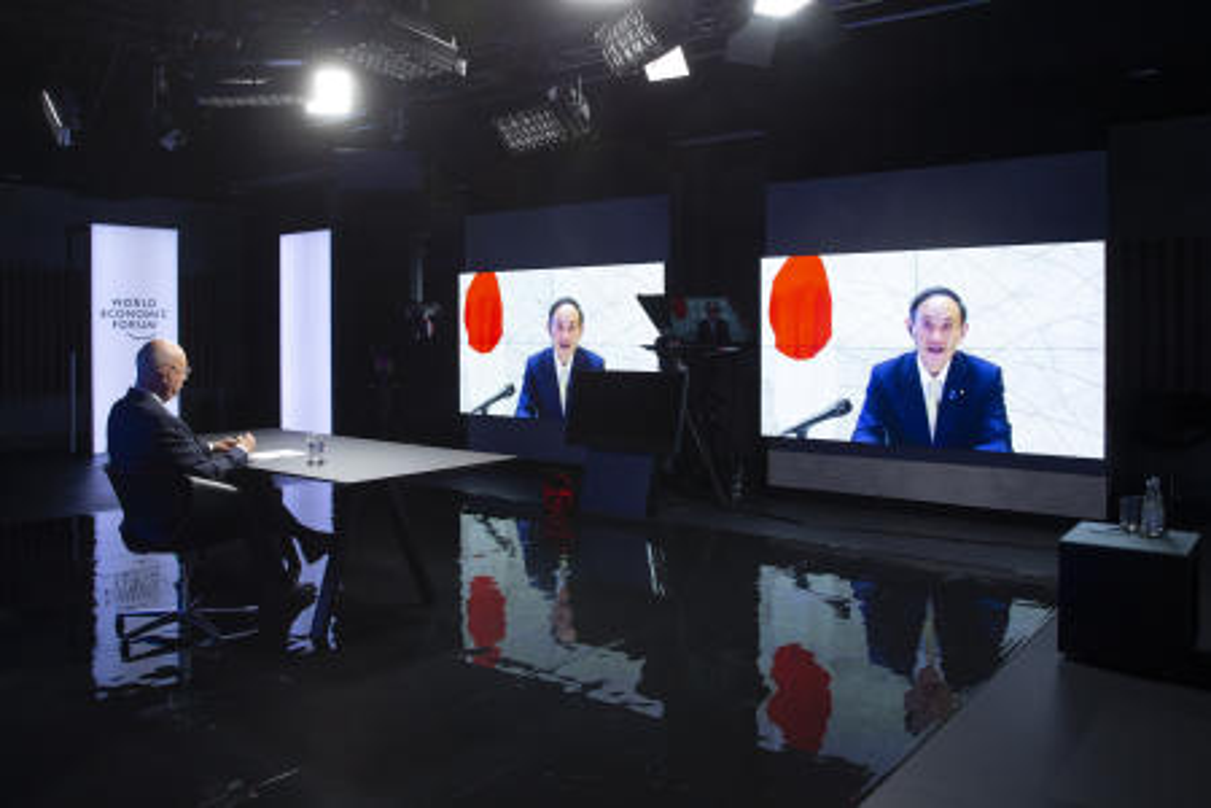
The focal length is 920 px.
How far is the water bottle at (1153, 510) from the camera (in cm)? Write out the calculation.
Edges: (1153, 475), (1153, 538)
Actual size: about 23.9 cm
Size in pixels = 538 - 475 = 63 px
Depth = focal length * actual size / size in pixels = 920 * 23.9 / 63 = 349.0 cm
